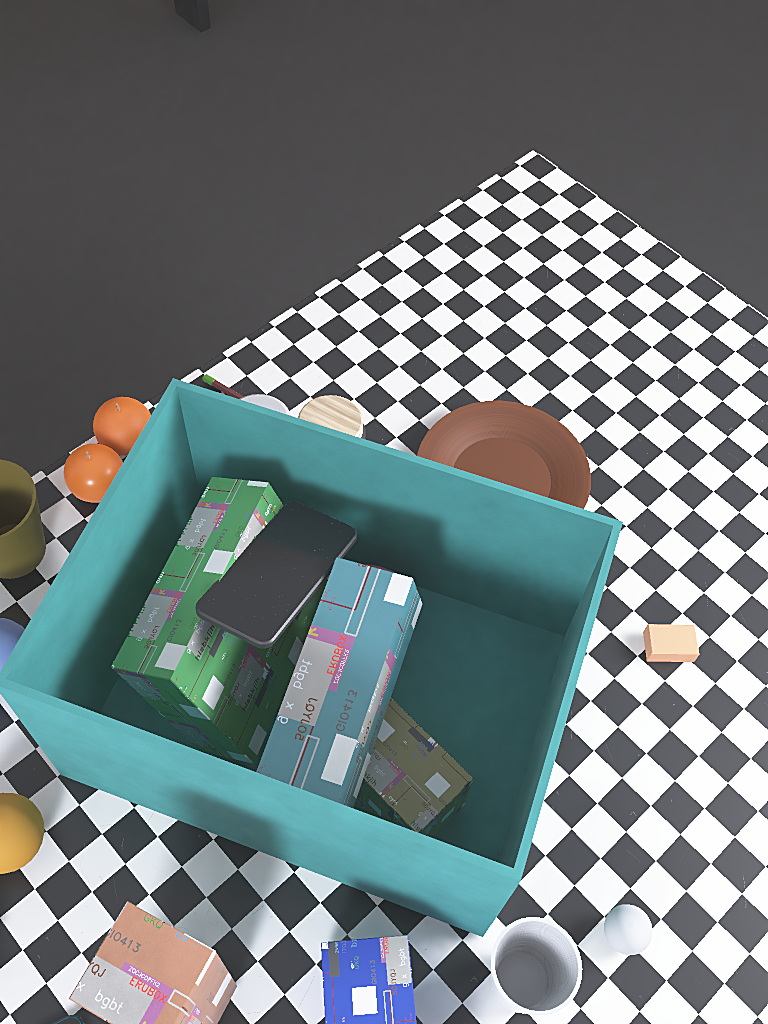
[INFO] the phone located at <276, 574> distance from viewpoint: 892 mm.
[INFO] depth at the box located at <412, 777>: 891 mm.
[INFO] line length the box located at <412, 777> to the ball located at <628, 929>: 215 mm.
[INFO] straight-line distance the spot at <661, 607> to the phone located at <276, 574>: 414 mm.
[INFO] d(the spot at <364, 743>, the spot at <386, 970>): 171 mm.
[INFO] 3D dist the spot at <599, 561> to the spot at <391, 898>: 335 mm.
[INFO] the spot at <386, 970> camera depth: 823 mm.
[INFO] the spot at <398, 806> camera depth: 878 mm.
